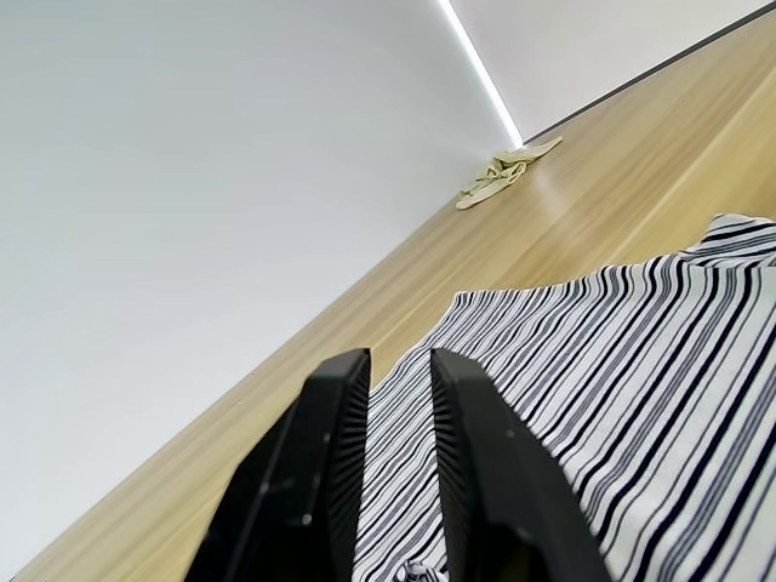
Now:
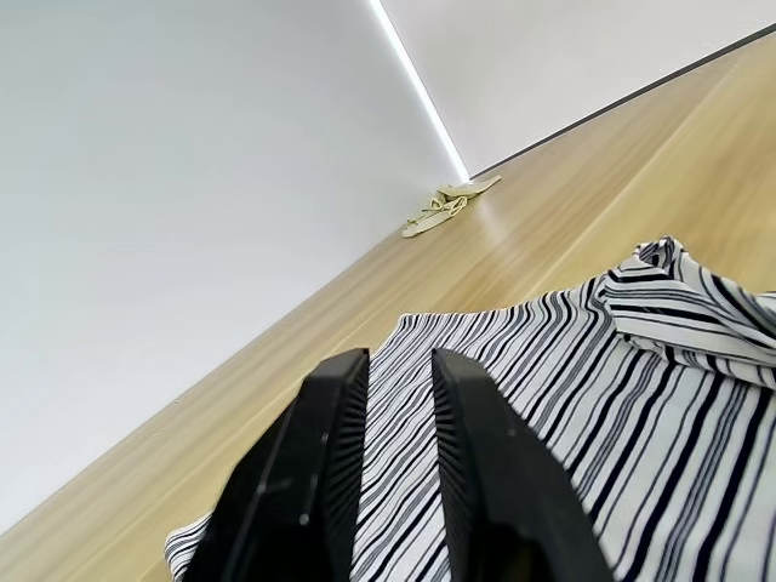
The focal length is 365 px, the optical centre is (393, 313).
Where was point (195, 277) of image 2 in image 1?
[263, 258]
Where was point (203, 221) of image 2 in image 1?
[266, 205]
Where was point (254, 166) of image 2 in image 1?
[310, 148]
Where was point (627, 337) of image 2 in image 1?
moved
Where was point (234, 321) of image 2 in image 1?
[299, 300]
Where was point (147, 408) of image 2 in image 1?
[229, 379]
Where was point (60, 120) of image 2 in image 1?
[135, 117]
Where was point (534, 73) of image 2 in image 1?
[598, 21]
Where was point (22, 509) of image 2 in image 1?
[129, 469]
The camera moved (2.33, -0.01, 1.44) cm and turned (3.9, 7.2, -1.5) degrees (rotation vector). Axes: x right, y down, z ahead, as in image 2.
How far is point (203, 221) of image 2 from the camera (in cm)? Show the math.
Same point in image 1: (266, 205)
Lens distortion: small
With the camera's turn undone = (266, 205) rotated by (-3.9, -7.2, 1.5) degrees = (218, 223)
Shift in x = 218 - 203 = 15 px
Pixels from centre = 218 - 393 = -175 px
Depth = (focal length * move right - pixels from centre * move ahead) / shift = (365 * 2.33 - (-175) * 1.44) / 15 = (850.45 - (-252)) / 15 = 1102.45 / 15 = 73.5 cm
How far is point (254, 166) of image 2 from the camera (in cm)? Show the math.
Same point in image 1: (310, 148)
Lens distortion: small
With the camera's turn undone = (310, 148) rotated by (-3.9, -7.2, 1.5) degrees = (267, 169)
Shift in x = 267 - 254 = 13 px
Pixels from centre = 267 - 393 = -126 px
Depth = (focal length * move right - pixels from centre * move ahead) / shift = (365 * 2.33 - (-126) * 1.44) / 13 = (850.45 - (-181.44)) / 13 = 1031.89 / 13 = 79.4 cm
